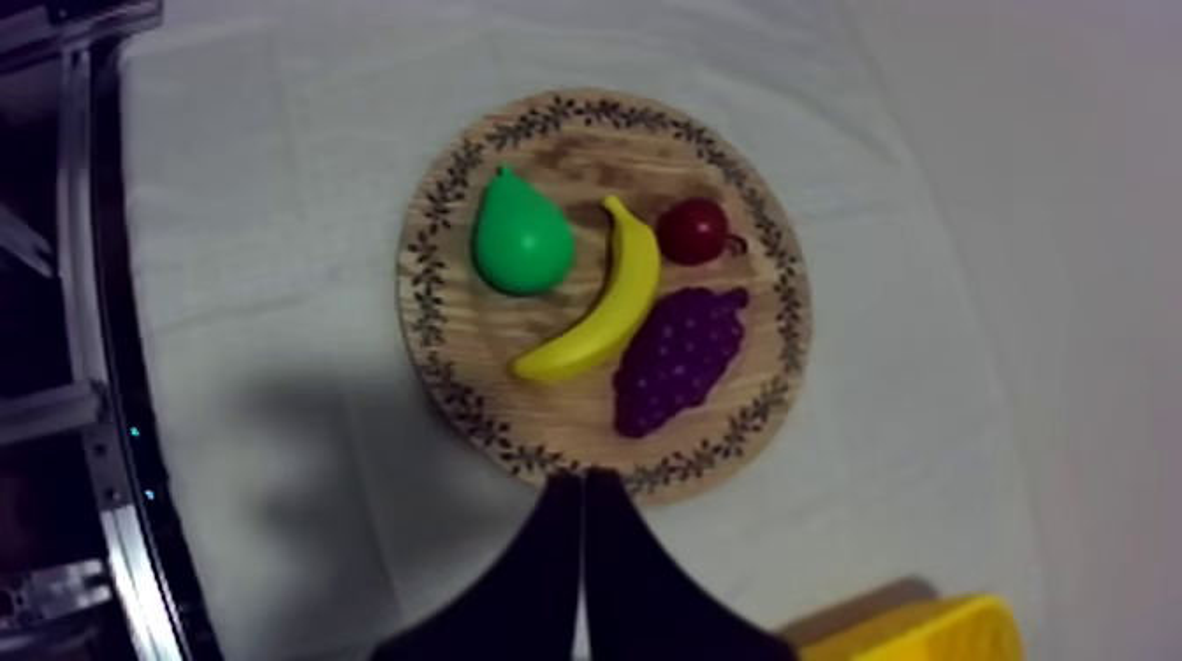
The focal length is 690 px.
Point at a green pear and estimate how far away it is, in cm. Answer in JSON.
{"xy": [521, 238], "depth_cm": 41.3}
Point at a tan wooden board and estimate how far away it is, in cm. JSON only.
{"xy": [461, 352], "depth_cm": 42.4}
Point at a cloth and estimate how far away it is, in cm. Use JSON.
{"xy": [264, 213], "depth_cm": 40.4}
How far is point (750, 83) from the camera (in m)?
0.56
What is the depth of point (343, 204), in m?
0.42
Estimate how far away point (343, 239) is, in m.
0.42
